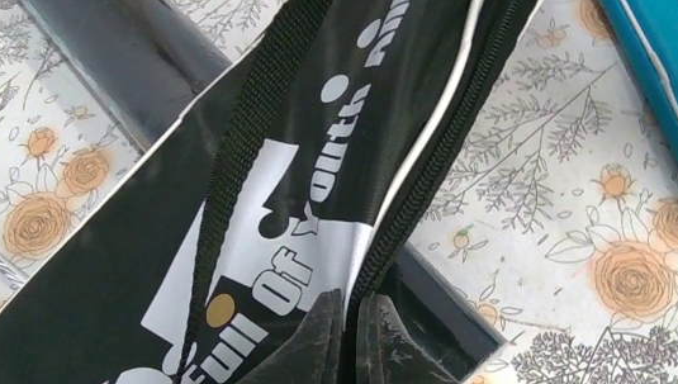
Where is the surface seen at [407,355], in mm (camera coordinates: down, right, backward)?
(29, 12, -95)

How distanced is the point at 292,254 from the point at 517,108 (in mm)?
199

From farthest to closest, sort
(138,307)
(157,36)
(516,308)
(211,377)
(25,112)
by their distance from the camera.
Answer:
(25,112), (157,36), (516,308), (138,307), (211,377)

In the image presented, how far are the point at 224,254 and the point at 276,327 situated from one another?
3.5 cm

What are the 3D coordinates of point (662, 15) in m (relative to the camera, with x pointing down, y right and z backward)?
(-0.102, 0.187, -0.313)

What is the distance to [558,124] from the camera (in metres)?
0.308

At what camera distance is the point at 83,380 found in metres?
0.191

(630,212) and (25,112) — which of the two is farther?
(25,112)

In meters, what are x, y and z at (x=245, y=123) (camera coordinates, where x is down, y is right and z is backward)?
(-0.025, -0.034, -0.203)

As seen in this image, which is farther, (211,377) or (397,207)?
(211,377)

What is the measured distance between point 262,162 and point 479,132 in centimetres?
16.1

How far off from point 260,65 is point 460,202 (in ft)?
0.450

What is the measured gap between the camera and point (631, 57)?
314mm

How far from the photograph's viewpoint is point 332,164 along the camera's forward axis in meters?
0.170

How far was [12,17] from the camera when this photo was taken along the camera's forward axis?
0.390 m

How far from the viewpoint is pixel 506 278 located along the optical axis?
273 mm

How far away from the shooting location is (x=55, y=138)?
1.121 feet

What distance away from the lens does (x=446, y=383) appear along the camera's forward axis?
83 millimetres

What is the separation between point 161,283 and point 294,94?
8.4cm

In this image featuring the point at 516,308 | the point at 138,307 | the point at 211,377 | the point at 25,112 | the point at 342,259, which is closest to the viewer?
the point at 342,259

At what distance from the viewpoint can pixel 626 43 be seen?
316 millimetres

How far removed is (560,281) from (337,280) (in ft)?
0.552

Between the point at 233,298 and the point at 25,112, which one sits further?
the point at 25,112
